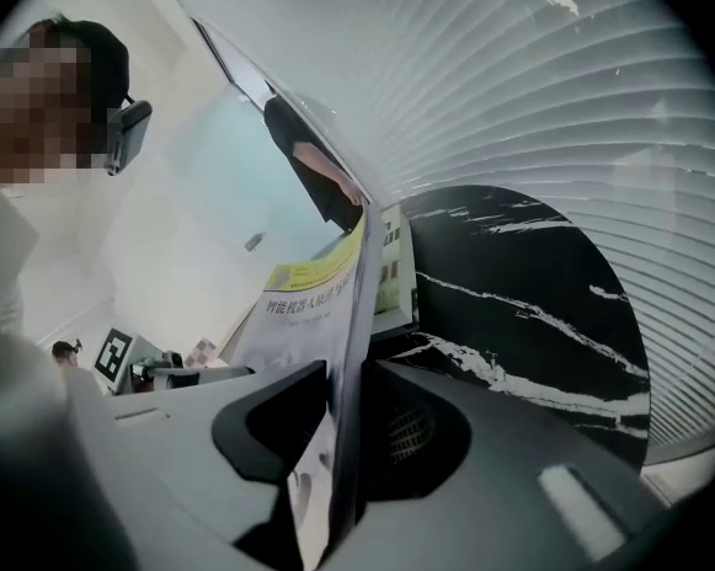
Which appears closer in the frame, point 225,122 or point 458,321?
point 458,321

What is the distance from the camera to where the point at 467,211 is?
0.689 feet

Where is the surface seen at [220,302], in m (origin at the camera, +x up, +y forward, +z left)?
(-0.191, 1.617, 1.375)

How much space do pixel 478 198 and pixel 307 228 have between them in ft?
5.103

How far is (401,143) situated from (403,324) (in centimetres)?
43.3

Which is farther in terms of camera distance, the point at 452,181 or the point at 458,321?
the point at 452,181

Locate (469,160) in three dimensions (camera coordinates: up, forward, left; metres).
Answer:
(0.216, 0.260, -0.202)

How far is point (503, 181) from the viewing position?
233 millimetres

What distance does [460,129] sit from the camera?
0.221 m

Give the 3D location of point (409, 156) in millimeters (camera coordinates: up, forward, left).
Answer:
(309, 383, -129)

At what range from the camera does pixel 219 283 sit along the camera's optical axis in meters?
1.550

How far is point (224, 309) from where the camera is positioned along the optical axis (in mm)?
1653

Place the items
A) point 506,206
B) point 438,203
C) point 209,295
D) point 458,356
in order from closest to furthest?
point 458,356 < point 506,206 < point 438,203 < point 209,295

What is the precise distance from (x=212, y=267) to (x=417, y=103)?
6.400ft

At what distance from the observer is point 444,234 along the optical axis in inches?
8.14

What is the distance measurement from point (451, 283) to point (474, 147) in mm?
263

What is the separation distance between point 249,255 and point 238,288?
361mm

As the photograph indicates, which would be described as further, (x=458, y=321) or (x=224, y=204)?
(x=224, y=204)

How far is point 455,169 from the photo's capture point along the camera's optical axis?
30.2 centimetres

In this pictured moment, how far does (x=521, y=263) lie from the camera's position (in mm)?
110

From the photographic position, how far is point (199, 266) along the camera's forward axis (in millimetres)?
1443

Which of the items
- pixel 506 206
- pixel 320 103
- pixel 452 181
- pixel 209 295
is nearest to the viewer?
pixel 506 206

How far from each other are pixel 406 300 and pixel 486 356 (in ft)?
0.220
